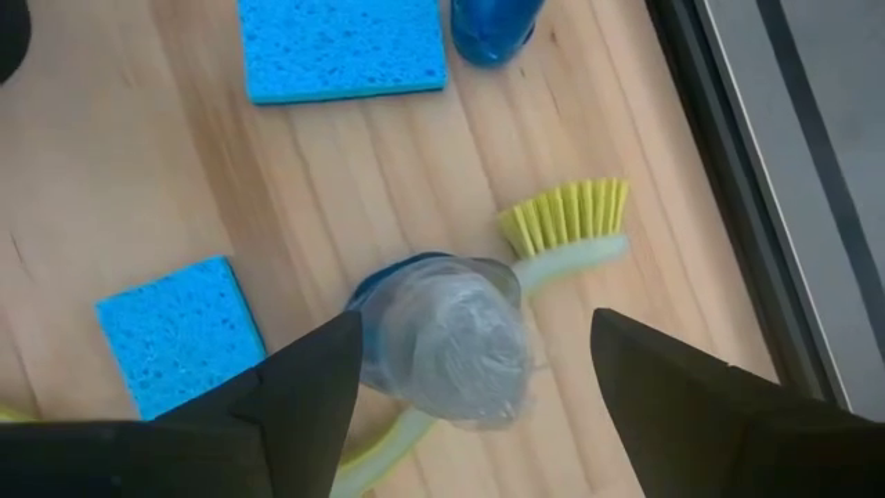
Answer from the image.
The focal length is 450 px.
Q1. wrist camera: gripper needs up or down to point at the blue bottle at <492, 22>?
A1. up

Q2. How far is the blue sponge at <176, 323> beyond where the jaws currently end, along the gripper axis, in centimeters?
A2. 9.4

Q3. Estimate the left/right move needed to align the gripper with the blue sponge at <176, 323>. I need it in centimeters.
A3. 13.9 left

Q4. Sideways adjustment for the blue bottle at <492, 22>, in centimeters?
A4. 1.5 right

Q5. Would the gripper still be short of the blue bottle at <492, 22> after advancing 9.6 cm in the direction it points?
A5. Yes

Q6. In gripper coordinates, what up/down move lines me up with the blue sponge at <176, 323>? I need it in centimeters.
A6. 5.3 down

